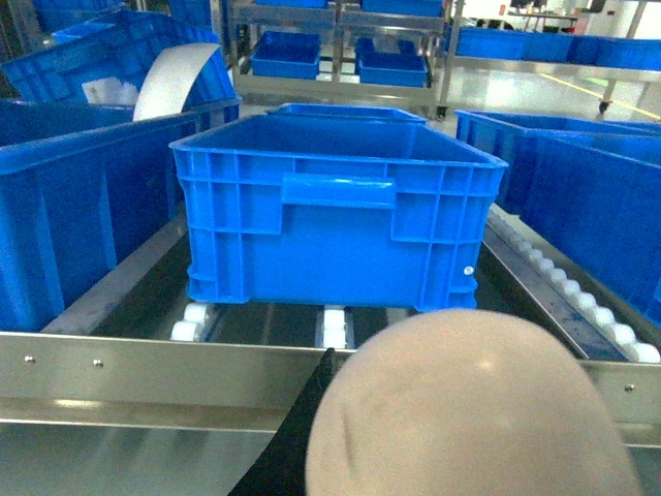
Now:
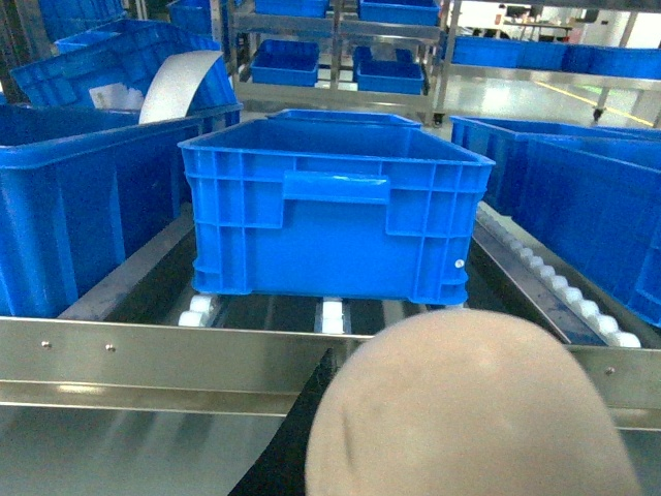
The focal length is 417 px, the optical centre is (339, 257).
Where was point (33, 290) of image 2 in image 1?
[15, 302]
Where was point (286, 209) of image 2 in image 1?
[285, 213]
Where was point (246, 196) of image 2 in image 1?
[242, 200]
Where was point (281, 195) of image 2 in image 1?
[280, 199]
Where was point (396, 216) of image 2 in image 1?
[402, 221]
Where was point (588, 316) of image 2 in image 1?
[603, 325]
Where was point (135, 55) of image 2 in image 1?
[129, 48]
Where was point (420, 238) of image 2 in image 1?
[428, 244]
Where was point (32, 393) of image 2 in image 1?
[16, 409]
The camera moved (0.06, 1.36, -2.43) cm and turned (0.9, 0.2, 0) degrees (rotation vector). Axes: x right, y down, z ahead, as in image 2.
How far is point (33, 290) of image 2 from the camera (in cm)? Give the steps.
In image 1: (15, 302)
Lens distortion: small
Corrected for the turn = (15, 302) rotated by (-0.9, -0.2, 0) degrees = (12, 309)
Parallax in x = 12 - 33 = -21 px
Pixels from centre = 12 - 339 = -327 px
Depth = (focal length × move right - pixels from centre × move ahead) / parallax = (417 × 0.06 - (-327) × (-2.43)) / (-21) = (25.02 - 794.61) / (-21) = -769.59 / (-21) = 36.6 cm
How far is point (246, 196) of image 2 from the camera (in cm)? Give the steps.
In image 1: (242, 200)
Lens distortion: small
Corrected for the turn = (242, 200) rotated by (-0.9, -0.2, 0) degrees = (241, 207)
Parallax in y = 207 - 196 = 11 px
Pixels from centre = 207 - 257 = -50 px
Depth = (focal length × move down - pixels from centre × move ahead) / parallax = (417 × 1.36 - (-50) × (-2.43)) / 11 = (567.12 - 121.5) / 11 = 445.62 / 11 = 40.5 cm
